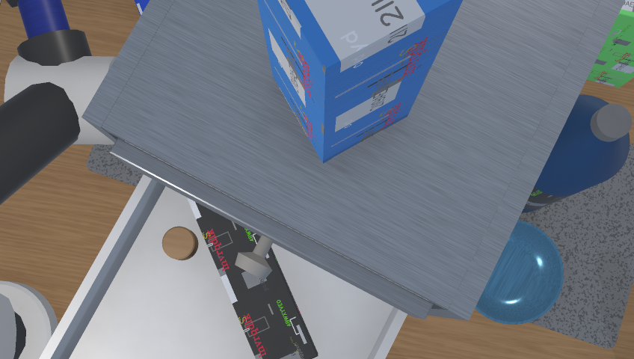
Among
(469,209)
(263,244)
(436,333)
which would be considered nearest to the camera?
(469,209)

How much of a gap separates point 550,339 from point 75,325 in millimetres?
573

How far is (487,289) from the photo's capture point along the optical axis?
94.5cm

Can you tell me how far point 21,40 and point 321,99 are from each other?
0.754m

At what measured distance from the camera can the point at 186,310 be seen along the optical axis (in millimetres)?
675

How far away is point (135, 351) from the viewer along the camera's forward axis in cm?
67.0

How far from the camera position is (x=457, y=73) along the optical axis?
53.3 centimetres

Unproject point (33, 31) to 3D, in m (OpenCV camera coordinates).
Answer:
(-0.316, -0.165, 0.869)

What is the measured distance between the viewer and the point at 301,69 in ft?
1.237

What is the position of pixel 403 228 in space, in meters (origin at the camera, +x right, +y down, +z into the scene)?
(0.057, 0.032, 0.517)

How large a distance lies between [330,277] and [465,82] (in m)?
0.229

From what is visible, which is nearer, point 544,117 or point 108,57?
point 544,117

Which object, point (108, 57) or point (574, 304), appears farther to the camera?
point (574, 304)

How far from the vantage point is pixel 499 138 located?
1.727 feet

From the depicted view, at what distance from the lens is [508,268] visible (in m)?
0.949

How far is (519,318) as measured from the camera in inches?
36.22

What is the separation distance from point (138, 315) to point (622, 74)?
0.637m

